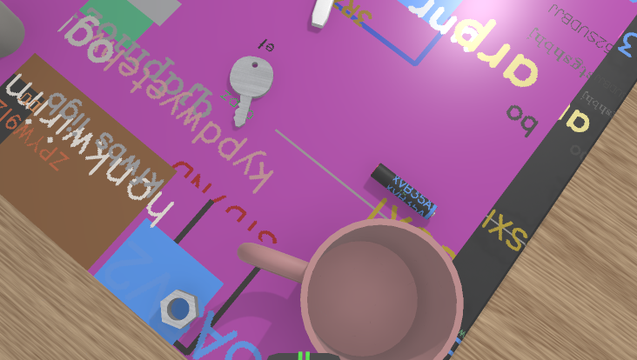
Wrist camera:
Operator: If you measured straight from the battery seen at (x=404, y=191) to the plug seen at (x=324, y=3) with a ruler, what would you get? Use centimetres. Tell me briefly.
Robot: Around 14 cm, point to point.
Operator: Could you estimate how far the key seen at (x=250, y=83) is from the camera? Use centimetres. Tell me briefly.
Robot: Roughly 33 cm.
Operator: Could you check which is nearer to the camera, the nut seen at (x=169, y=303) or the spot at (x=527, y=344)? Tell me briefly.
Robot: That would be the nut seen at (x=169, y=303).
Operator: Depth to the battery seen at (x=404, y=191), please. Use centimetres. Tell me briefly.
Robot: The camera is 31 cm from the battery seen at (x=404, y=191).
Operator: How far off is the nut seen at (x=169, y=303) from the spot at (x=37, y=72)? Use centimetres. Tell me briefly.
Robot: Best guess: 17 cm.
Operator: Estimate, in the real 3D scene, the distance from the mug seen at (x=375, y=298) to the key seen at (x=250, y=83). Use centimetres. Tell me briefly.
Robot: approx 16 cm
